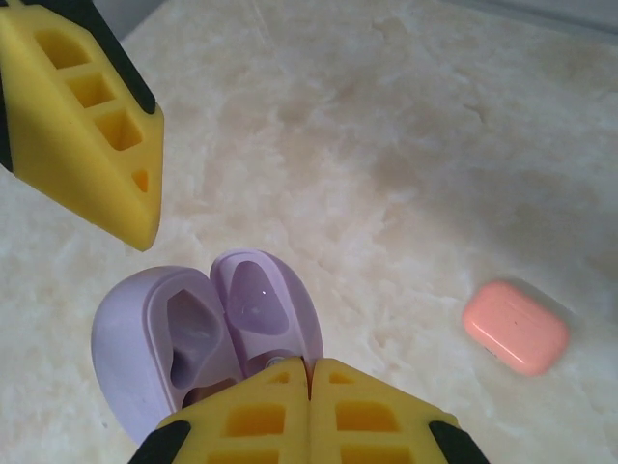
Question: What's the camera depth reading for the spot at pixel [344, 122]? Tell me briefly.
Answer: Roughly 37.6cm from the viewpoint.

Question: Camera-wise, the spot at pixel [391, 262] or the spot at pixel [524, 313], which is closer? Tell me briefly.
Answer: the spot at pixel [524, 313]

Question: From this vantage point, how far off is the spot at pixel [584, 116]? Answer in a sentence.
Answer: The camera is 30.9cm from the spot at pixel [584, 116].

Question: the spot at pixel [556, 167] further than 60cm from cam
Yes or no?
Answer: No

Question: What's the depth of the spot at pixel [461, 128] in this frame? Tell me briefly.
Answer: Somewhere near 33.7cm.

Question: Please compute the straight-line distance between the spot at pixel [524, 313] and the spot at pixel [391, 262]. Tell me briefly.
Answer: Just about 9.9cm.

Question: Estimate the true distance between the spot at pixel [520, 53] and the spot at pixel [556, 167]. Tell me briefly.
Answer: Best guess: 13.0cm.

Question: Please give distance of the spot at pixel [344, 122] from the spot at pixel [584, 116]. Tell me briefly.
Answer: Close to 20.4cm.

